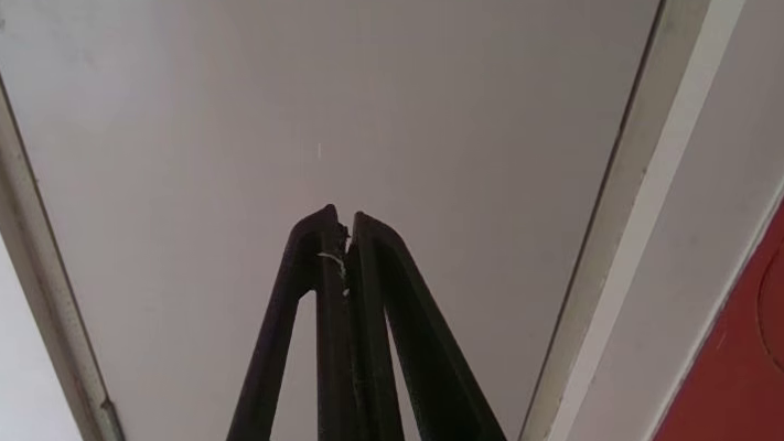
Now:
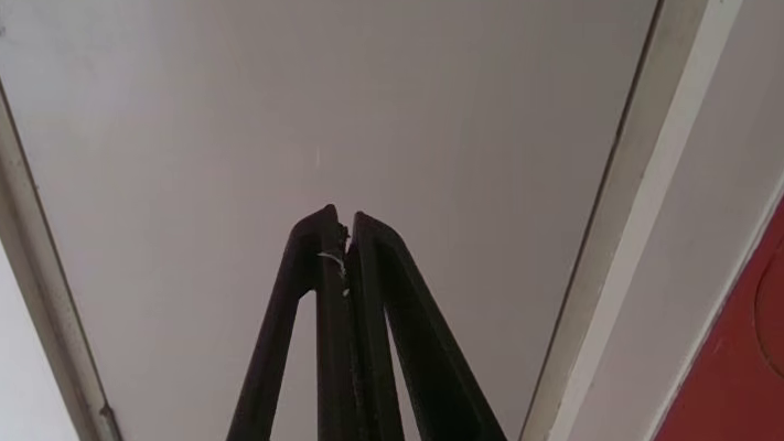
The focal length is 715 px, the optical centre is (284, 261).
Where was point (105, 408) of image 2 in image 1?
[106, 402]
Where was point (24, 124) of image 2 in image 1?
[24, 117]
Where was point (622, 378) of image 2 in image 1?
[624, 373]
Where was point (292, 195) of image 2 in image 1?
[295, 194]
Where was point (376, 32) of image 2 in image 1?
[378, 25]
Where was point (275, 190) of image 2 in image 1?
[276, 184]
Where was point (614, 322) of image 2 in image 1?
[617, 317]
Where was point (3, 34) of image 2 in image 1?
[3, 27]
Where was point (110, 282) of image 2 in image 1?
[111, 276]
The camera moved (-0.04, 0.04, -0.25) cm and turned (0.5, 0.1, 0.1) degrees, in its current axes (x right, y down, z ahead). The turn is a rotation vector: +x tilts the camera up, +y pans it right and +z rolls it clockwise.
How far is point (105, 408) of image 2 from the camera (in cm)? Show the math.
Same point in image 1: (106, 402)
Lens distortion: small
Corrected for the turn = (106, 402) rotated by (-0.5, -0.1, -0.1) degrees = (105, 409)
Shift in y = 409 − 408 = 1 px, too small to triangulate
Estimated depth ≈ 87.0 cm
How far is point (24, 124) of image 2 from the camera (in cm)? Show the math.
Same point in image 1: (24, 117)
Lens distortion: small
Corrected for the turn = (24, 117) rotated by (-0.5, -0.1, -0.1) degrees = (23, 124)
Shift in x = 23 − 24 = -1 px, too small to triangulate
Estimated depth ≈ 60.2 cm
